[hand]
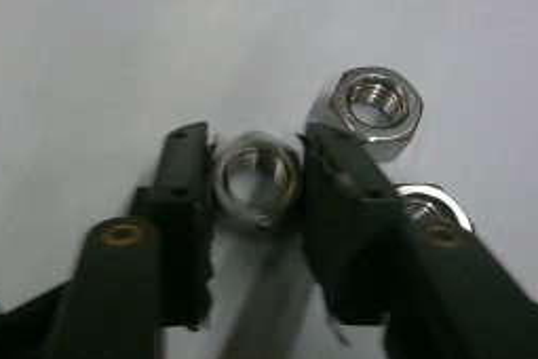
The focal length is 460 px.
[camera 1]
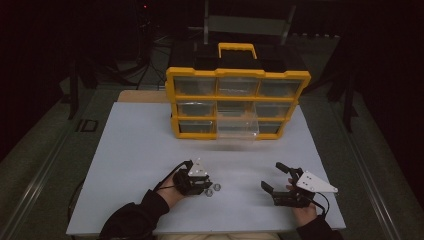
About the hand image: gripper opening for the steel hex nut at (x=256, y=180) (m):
0.019
